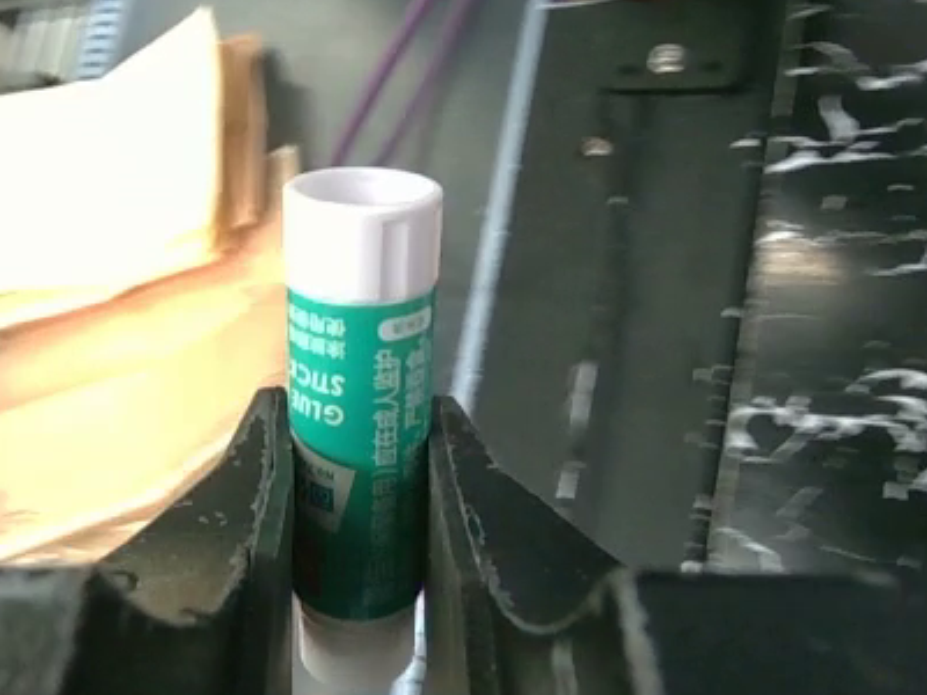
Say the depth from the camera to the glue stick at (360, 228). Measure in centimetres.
10.2 centimetres

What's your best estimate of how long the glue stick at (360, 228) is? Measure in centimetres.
7.1 centimetres

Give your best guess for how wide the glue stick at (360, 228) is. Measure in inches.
0.7 inches

